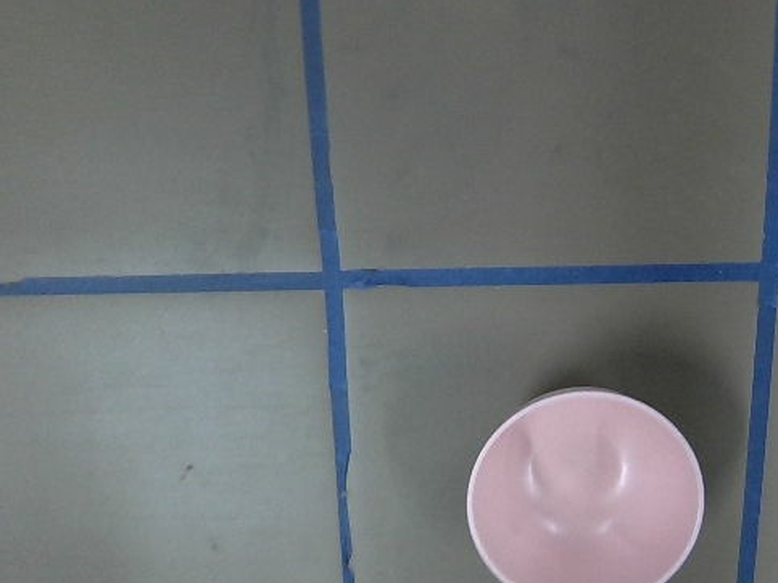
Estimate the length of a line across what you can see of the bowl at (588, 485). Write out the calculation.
True span ≈ 11.8 cm
Edges: (467, 500), (703, 500)
Span in pixels = 703 - 467 = 236 px
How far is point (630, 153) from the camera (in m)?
0.383
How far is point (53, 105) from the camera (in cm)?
38.9
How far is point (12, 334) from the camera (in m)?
0.421
